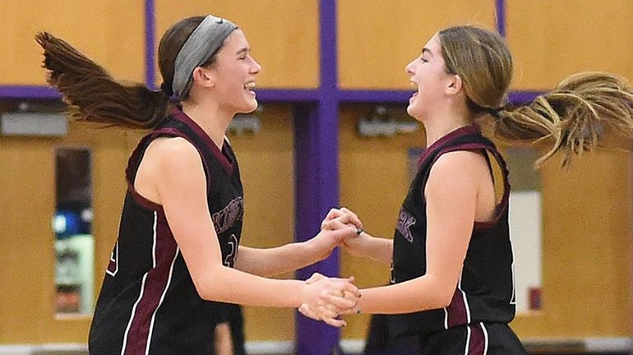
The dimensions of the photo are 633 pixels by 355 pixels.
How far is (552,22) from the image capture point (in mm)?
10750

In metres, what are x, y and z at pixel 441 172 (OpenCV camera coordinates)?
(0.27, -0.01, 4.96)

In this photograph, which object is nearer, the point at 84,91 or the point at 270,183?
the point at 84,91

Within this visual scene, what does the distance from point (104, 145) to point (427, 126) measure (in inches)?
218

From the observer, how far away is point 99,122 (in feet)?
17.1

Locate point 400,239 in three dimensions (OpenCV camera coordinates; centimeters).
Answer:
(19, 14, 526)

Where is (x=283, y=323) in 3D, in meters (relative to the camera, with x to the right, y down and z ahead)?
(-0.16, 0.71, 11.13)

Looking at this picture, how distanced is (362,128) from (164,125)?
6036 mm

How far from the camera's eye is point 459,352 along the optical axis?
16.5ft

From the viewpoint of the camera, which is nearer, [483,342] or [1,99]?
[483,342]

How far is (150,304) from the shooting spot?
4.93m

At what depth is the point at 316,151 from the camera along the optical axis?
35.1 ft

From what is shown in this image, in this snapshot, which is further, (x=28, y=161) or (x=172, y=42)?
(x=28, y=161)

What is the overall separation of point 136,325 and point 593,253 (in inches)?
270

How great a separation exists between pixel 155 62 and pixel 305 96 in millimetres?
746

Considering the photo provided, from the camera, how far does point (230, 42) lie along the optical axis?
526cm

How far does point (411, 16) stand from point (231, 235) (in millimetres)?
5529

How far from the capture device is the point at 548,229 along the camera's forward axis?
11484 mm

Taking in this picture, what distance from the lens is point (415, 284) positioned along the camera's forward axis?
4.93 metres

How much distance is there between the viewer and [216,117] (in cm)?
520

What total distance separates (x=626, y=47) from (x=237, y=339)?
235 inches
